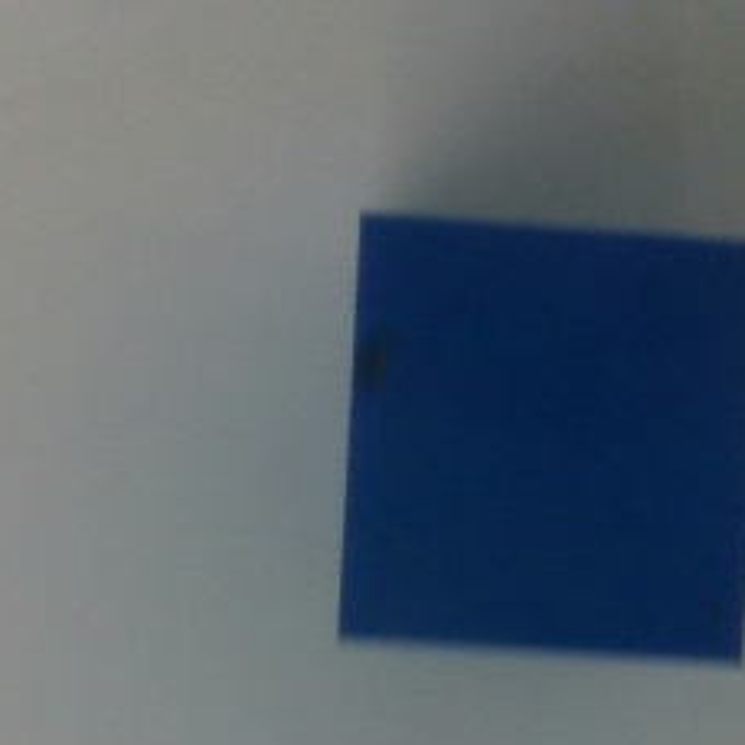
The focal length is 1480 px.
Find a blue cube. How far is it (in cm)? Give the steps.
Location: (553, 432)
Opposite edges: (540, 649), (570, 229)
Size in the image = √((570 − 540)² + (649 − 229)²) = 421 px
Actual size ≈ 4.8 cm
Depth = focal length × actual size ÷ size in the image = 1480 × 4.8 ÷ 421 = 16.9 cm
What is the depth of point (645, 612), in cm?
17.5
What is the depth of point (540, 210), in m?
0.218
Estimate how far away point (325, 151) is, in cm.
21.6
